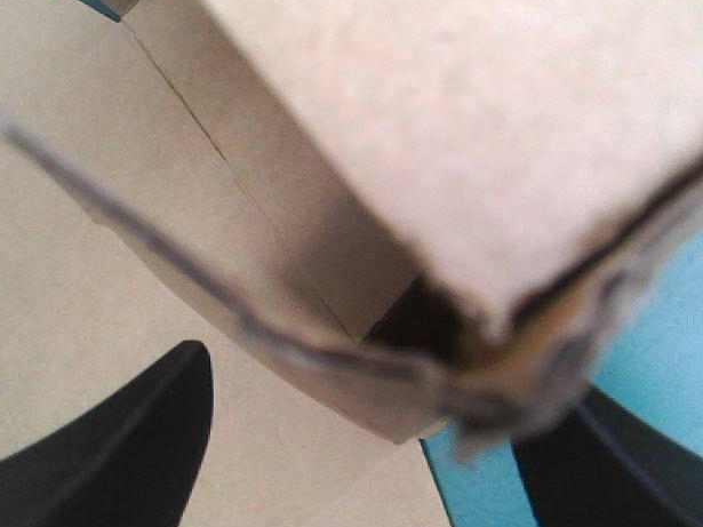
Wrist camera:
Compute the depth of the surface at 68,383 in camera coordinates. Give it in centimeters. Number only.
29.7

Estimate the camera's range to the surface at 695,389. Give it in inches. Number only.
7.8

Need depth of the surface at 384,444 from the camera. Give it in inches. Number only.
9.3

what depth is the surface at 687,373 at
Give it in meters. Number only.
0.200

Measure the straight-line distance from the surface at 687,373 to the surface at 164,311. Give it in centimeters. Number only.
22.2

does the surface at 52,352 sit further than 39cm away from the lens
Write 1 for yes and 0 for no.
0

